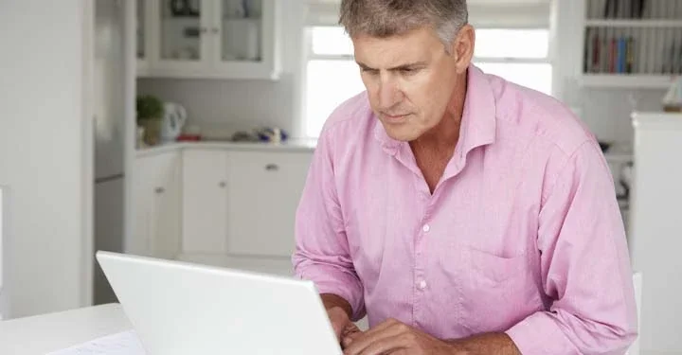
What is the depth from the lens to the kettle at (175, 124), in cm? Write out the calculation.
Edge pixels: (176, 102), (170, 141)
Real span parallel to the image plane ≈ 24.1 cm
Apparent span = √((176 − 170)² + (141 − 102)²) = 39 px
Focal length ≈ 1090 px
Depth = focal length × real span / apparent span = 1090 × 24.1 / 39 = 673.6 cm
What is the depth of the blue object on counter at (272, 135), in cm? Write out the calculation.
Edge pixels: (255, 134), (288, 134)
Real span parallel to the image plane ≈ 20.9 cm
Apparent span = 288 − 255 = 33 px
Depth = focal length × real span / apparent span = 1090 × 20.9 / 33 = 690.3 cm
